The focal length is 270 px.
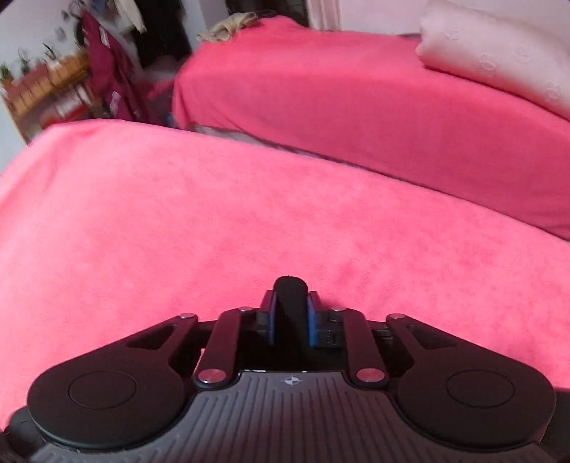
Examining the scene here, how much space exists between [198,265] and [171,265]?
3.1 cm

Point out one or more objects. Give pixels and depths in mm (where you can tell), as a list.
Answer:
- pants (290, 288): 138 mm
- wooden shelf (43, 87)
- pink bedspread (176, 232): 268 mm
- pale pink folded quilt (501, 51)
- beige cloth (227, 28): 785 mm

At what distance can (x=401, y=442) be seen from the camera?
0.035 meters

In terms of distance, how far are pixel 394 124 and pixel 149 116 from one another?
1714 mm

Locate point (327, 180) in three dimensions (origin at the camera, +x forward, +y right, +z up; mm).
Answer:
(271, 44, 52)

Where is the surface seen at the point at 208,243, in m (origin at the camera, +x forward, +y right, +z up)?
(0.248, -0.072, -0.011)

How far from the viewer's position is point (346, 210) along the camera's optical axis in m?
0.240

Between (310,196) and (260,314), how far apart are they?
0.173 meters

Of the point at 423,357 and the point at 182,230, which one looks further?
the point at 182,230

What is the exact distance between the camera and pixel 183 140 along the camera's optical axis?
1.294 feet

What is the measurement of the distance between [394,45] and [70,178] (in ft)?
3.263

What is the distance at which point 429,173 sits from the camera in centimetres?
57.1

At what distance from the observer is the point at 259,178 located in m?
0.294

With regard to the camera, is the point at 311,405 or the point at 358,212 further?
the point at 358,212

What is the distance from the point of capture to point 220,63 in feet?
2.538

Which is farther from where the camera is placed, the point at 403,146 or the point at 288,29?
the point at 288,29

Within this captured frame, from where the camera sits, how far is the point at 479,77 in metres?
0.419

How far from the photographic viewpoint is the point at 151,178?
0.342 meters
